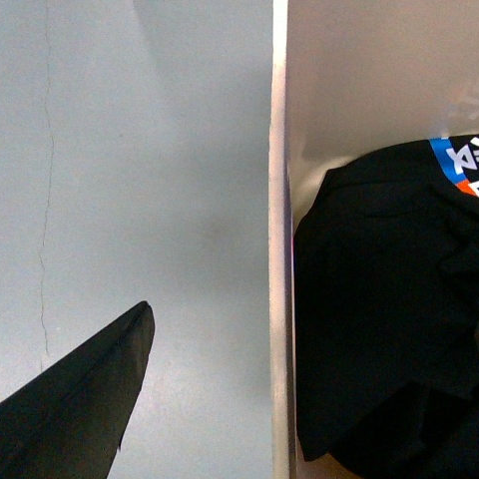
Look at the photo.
Euclidean distance to the garment near <416, 299> from fingertips: 17.5 cm.
